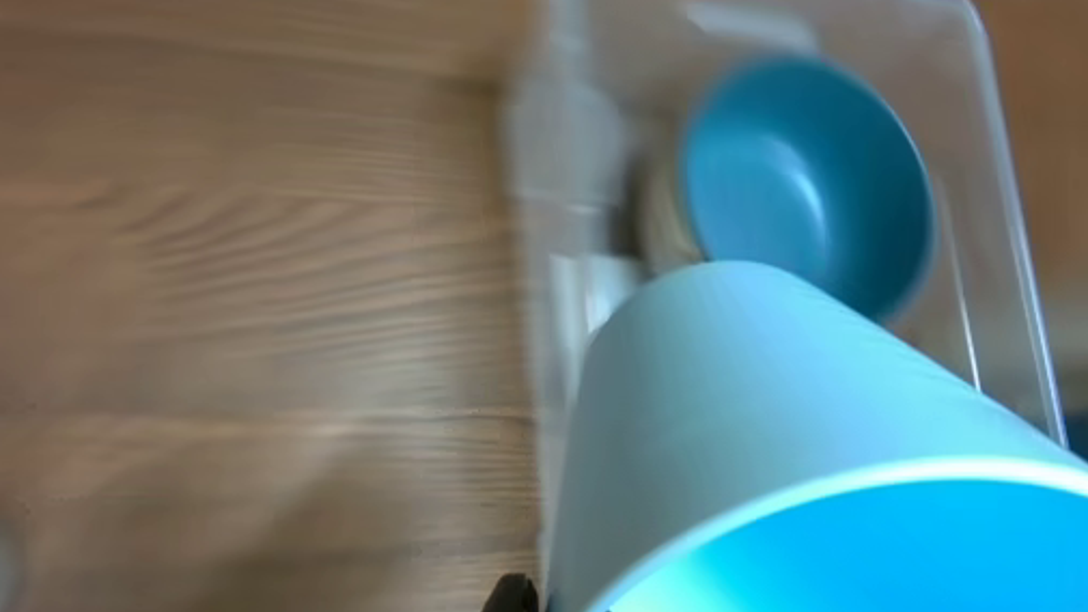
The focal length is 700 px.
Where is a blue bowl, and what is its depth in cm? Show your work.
Pixel: (804, 197)
Endpoints: (687, 130), (931, 221)
Size in the image = √((931 - 687)² + (221 - 130)²) = 260 px
True size ≈ 15.5 cm
Depth = focal length · true size / size in the image = 700 · 15.5 / 260 = 41.7 cm
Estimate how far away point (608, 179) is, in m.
0.461
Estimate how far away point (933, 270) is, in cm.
44.2
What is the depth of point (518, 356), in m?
0.418
